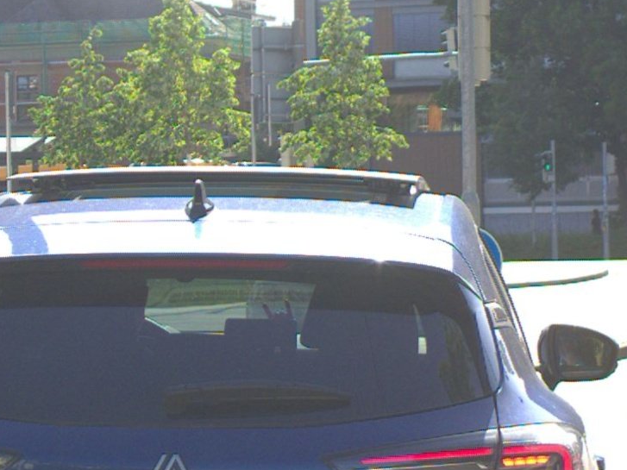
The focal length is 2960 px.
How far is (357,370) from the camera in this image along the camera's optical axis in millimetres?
5554

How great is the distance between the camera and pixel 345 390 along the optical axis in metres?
5.46

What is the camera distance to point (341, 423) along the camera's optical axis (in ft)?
17.8

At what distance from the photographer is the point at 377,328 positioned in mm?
5640

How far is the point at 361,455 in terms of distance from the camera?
5.41 m

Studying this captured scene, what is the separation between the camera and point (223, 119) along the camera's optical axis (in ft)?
173

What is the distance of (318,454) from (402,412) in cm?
18

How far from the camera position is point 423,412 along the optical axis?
18.0 ft

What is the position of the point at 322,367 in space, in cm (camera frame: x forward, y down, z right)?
(550, 25, 2)

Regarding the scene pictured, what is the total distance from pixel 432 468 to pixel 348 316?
1.20 feet

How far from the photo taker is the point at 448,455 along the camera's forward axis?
17.8ft

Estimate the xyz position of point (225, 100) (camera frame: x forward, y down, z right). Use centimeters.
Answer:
(5185, -234, -155)

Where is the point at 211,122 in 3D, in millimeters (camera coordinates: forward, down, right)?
(52243, -1990, -1798)

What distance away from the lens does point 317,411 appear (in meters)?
5.43
